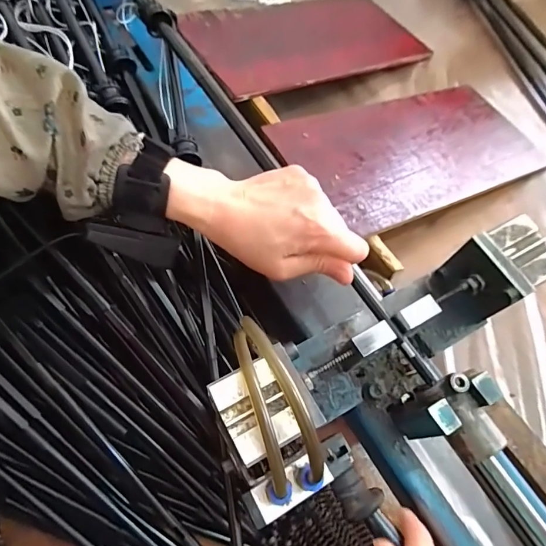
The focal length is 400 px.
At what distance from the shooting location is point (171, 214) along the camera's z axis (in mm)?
280

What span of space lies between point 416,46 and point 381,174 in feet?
0.97

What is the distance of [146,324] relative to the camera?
1.113ft

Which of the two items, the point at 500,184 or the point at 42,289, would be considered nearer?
the point at 42,289

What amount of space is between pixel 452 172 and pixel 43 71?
425 mm

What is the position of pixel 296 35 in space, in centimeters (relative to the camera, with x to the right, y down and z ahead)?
(3.1, -32.0, 54.8)

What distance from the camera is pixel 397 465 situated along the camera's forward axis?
0.30 metres

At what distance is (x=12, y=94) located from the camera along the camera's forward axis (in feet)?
0.76

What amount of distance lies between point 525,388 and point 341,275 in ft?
0.89

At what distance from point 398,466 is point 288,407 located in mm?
121

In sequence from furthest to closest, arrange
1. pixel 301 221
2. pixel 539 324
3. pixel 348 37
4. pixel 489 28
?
pixel 489 28 → pixel 348 37 → pixel 539 324 → pixel 301 221

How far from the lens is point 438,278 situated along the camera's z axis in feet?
1.13

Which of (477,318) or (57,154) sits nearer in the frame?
(57,154)

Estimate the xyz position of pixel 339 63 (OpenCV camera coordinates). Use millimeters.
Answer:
(88, -281, 546)

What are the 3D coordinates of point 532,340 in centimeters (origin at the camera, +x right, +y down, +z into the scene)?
(28.3, 7.4, 44.8)

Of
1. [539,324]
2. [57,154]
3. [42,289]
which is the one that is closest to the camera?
[57,154]

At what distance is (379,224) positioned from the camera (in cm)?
40.8

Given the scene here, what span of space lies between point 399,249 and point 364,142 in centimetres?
13.4

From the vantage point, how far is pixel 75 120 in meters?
0.24

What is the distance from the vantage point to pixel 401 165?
18.24 inches

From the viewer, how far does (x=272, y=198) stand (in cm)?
29.2

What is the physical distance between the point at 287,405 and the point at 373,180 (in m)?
0.29

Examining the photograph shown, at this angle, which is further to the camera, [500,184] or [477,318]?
[500,184]
